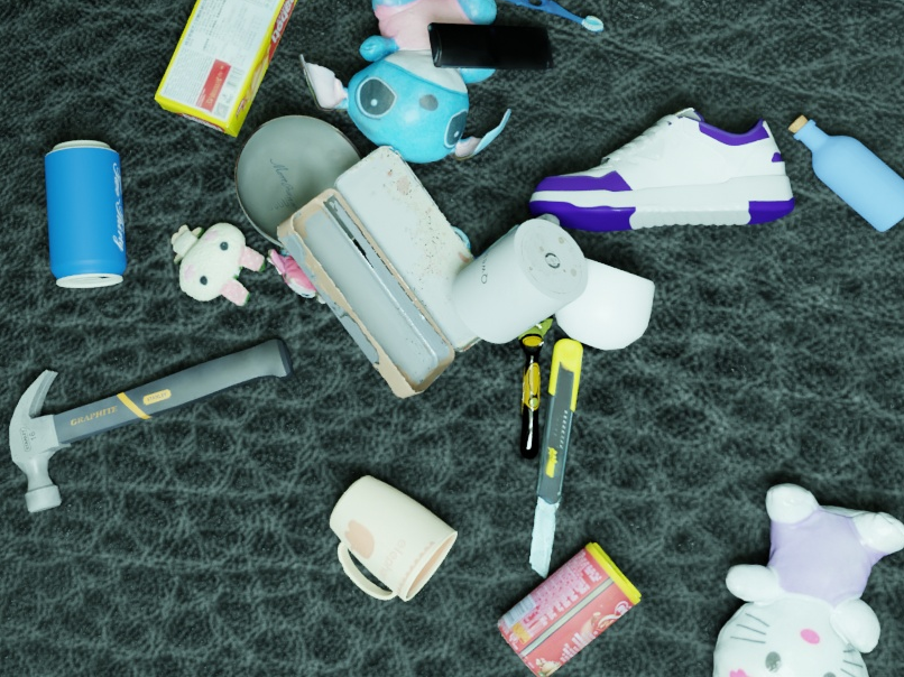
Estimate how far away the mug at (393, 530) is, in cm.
100.1
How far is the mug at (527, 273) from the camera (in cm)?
97.1
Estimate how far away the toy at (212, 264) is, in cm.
108.4
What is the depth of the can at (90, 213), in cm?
109.6
